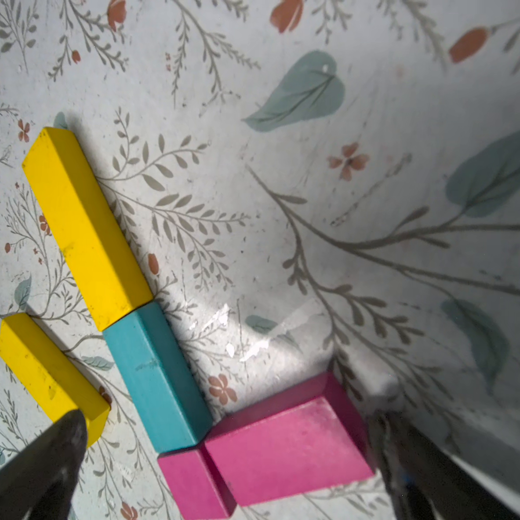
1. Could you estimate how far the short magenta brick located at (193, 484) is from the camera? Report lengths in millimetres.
Its depth is about 131mm.
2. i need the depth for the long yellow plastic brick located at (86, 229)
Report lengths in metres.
That's 0.135m.
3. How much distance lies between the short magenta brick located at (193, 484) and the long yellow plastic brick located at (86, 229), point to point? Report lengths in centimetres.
Around 11.7cm.
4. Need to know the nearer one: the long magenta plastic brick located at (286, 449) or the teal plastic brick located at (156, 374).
The long magenta plastic brick is nearer the lens.
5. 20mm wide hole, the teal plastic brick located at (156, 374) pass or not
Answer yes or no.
no
